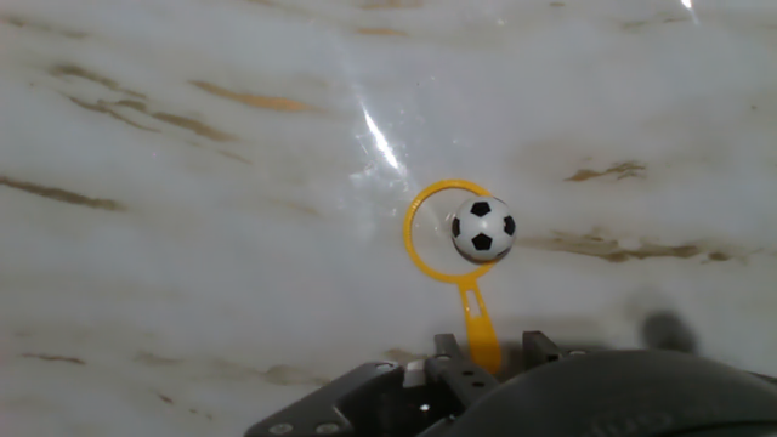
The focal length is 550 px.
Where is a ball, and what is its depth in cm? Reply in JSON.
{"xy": [483, 223], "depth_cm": 28.8}
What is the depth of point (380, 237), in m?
0.321
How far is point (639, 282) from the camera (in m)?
0.317
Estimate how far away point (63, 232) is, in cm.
32.5
